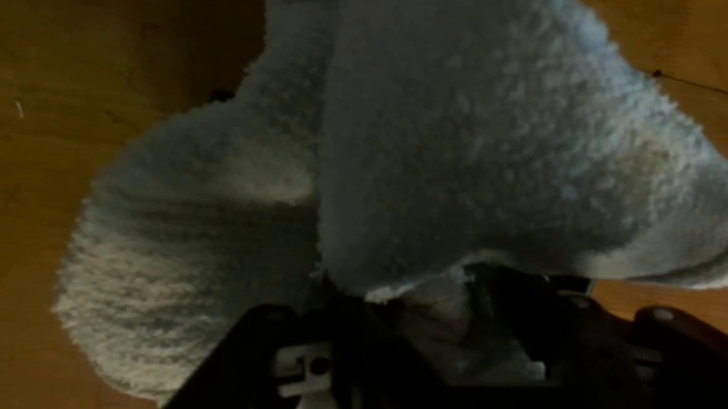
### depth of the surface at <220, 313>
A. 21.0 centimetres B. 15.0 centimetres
B

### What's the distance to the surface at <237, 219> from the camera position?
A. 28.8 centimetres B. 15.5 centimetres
B

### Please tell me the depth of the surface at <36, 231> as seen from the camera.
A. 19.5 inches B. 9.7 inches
B

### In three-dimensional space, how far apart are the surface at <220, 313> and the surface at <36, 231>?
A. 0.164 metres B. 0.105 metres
A

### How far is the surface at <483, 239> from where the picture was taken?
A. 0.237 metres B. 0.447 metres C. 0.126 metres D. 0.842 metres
C

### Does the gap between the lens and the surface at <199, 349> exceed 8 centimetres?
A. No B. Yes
B

